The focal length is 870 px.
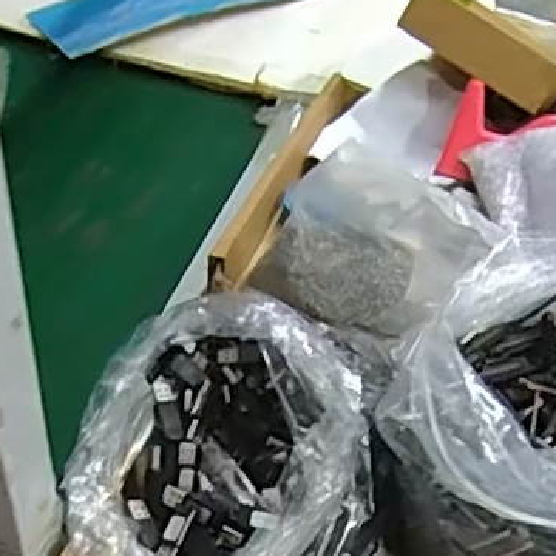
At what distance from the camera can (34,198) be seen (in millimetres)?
841

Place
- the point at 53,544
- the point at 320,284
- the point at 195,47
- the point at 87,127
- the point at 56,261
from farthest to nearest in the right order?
the point at 195,47 > the point at 87,127 > the point at 56,261 > the point at 320,284 > the point at 53,544

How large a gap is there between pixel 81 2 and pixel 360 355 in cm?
69.9

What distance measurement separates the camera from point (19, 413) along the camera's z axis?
1.379ft

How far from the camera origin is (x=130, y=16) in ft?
3.556

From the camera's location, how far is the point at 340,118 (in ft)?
3.112

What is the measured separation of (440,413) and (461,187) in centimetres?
43.2

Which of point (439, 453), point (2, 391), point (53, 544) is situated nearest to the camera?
point (2, 391)

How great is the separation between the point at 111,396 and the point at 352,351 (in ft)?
0.571

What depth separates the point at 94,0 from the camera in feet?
3.619

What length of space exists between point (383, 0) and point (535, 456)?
865 mm

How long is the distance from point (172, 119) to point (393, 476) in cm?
57.3

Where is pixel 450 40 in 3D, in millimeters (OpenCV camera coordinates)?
(167, -230, 860)

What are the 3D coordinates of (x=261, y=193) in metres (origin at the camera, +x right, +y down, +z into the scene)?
(-0.015, -0.077, 0.805)

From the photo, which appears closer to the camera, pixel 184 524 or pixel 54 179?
pixel 184 524

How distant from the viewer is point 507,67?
848 millimetres

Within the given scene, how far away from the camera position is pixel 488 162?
0.816 metres

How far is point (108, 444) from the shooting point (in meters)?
0.552

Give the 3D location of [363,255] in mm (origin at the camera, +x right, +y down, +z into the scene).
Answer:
(67, -17, 687)

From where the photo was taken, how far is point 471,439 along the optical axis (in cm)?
45.0

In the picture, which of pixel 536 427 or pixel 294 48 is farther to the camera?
pixel 294 48

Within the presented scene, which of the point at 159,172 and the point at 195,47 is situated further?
the point at 195,47

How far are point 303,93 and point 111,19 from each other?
26.3 centimetres
